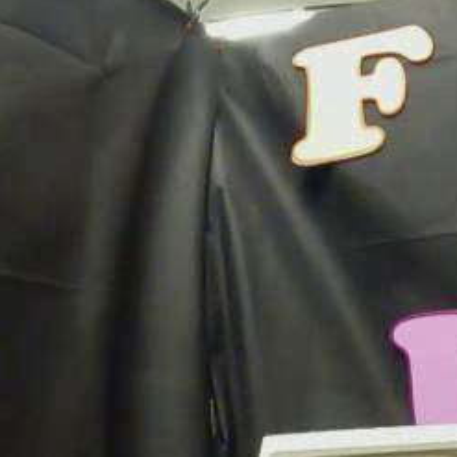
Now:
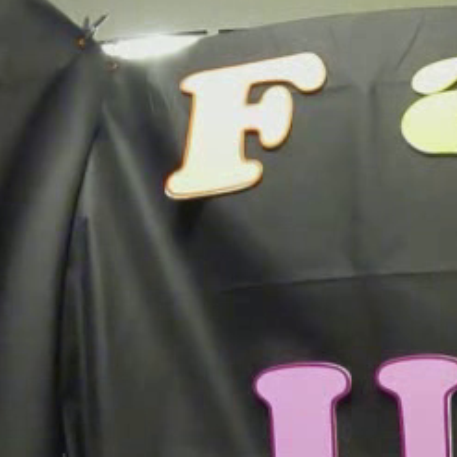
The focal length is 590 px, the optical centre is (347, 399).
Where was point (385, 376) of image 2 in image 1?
out of view
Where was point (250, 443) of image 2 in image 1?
[390, 388]
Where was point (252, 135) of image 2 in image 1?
[370, 104]
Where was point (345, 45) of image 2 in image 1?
[446, 17]
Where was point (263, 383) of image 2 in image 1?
[400, 332]
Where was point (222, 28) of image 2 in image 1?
[329, 5]
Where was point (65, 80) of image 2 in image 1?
[181, 60]
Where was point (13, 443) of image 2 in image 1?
[167, 396]
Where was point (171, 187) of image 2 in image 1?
[296, 155]
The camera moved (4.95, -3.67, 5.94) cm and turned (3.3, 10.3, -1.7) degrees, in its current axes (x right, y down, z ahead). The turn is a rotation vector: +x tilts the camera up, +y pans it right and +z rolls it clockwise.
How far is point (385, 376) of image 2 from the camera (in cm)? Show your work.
In image 1: out of view, so can't triangulate
Estimated depth ≈ 80.9 cm
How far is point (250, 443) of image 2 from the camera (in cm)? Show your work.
In image 1: (390, 388)
Lens distortion: too large to triangulate
Estimated depth ≈ 86.5 cm
